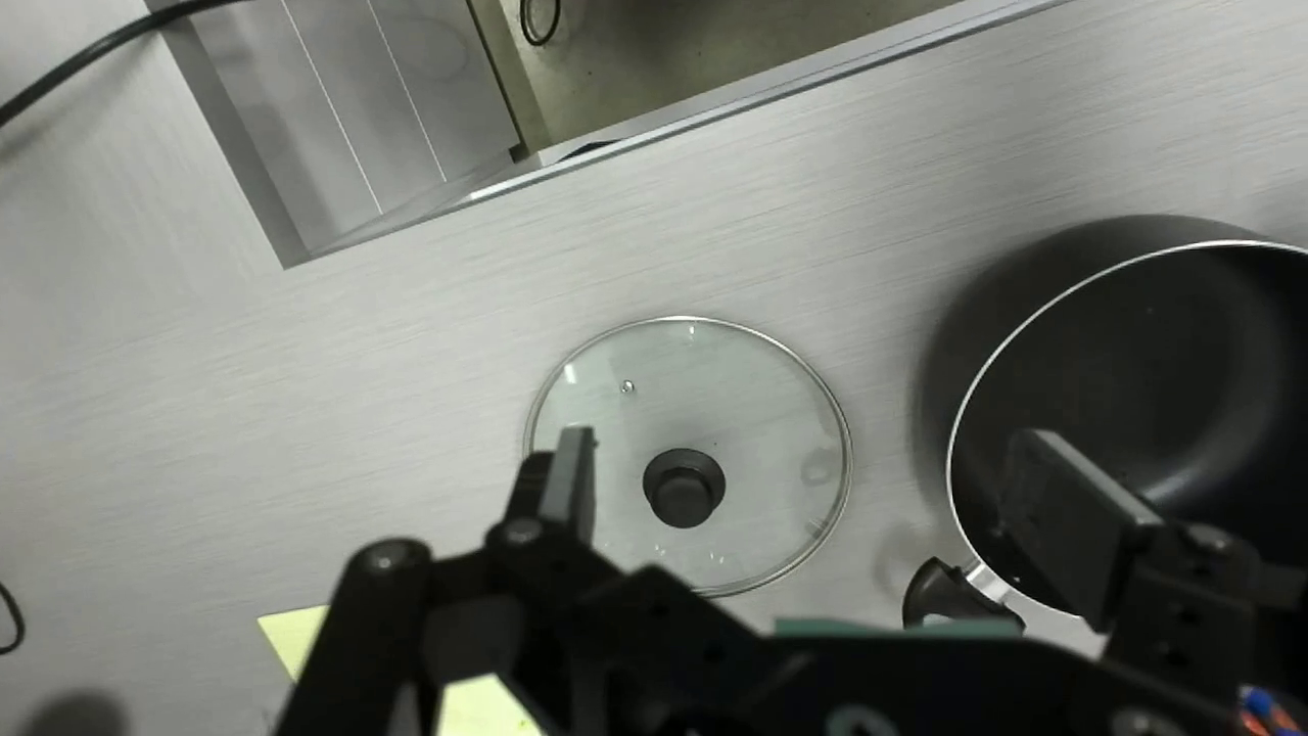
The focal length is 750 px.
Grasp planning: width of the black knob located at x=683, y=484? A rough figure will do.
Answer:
Approximately 57 mm.
